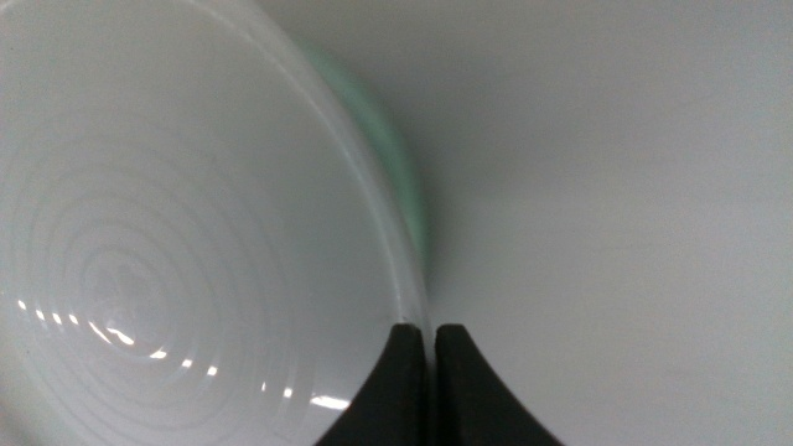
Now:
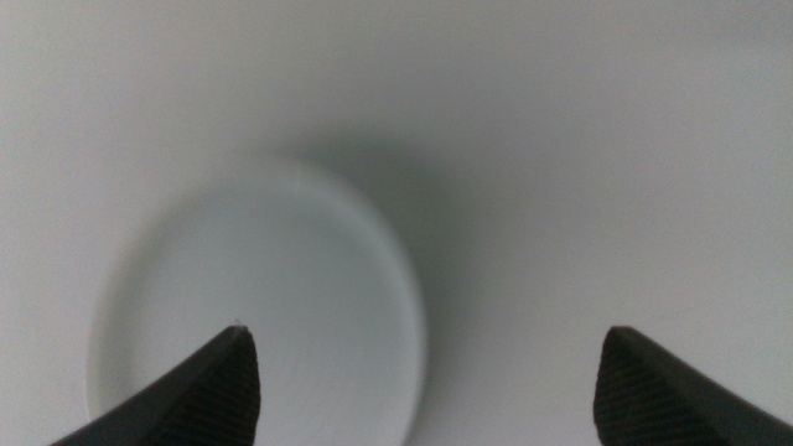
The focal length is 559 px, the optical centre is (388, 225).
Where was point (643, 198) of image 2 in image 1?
out of view
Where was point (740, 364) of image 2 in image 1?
[739, 142]
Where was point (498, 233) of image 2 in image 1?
[453, 50]
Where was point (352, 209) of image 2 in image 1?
[289, 59]
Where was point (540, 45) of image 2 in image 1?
out of view
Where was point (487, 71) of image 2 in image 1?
out of view
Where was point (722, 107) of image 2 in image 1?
out of view
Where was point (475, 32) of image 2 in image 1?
out of view
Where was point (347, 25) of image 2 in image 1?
out of view
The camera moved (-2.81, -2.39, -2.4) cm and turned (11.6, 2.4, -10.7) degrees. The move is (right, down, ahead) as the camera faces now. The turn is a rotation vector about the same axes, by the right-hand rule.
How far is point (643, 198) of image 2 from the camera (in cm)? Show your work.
Match in image 1: out of view, so can't triangulate
Depth ~ 26.2 cm
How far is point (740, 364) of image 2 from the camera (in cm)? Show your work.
Match in image 1: (739, 142)
Lens distortion: small
With the camera's turn undone = (739, 142) rotated by (-11.6, -2.4, 10.7) degrees = (707, 319)
Disparity in y = 319 - 364 = -45 px
Pixels from centre = 319 - 225 = 94 px
Depth = (focal length * move down - pixels from centre * move ahead) / disparity = (559 * (-2.39) - 94 * (-2.4)) / (-45) = (-1336.01 - (-225.6)) / (-45) = -1110.41 / (-45) = 24.7 cm
